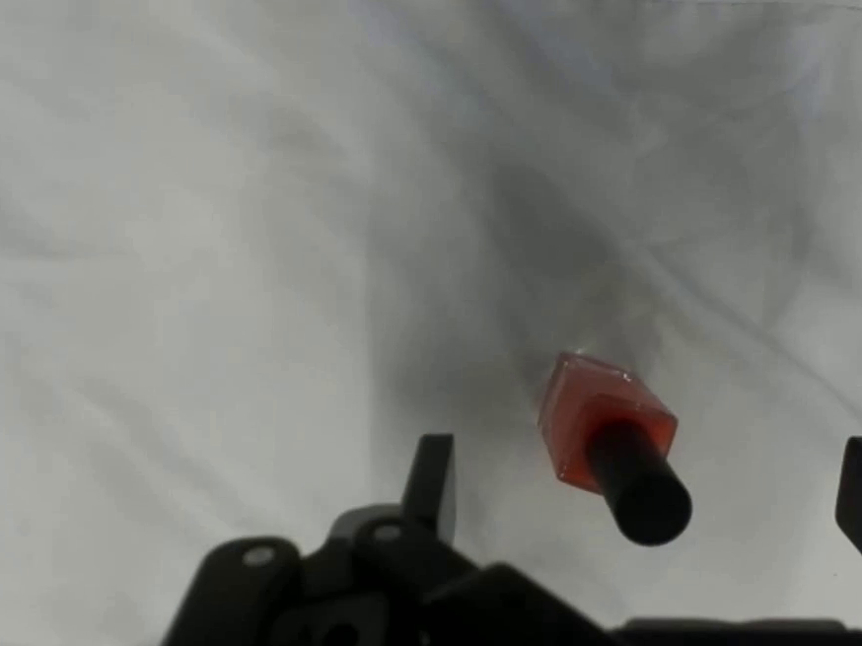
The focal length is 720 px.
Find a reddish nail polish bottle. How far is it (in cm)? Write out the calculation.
Location: (609, 425)
Opposite edges: (582, 488), (659, 399)
Span in pixels = sqrt((659 - 582)^2 + (488 - 399)^2) = 118 px
Actual span ≈ 3.1 cm
Depth = focal length * actual span / span in pixels = 720 * 3.1 / 118 = 18.9 cm
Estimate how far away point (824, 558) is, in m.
0.256
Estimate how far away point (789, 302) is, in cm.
23.1
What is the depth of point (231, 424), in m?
0.226
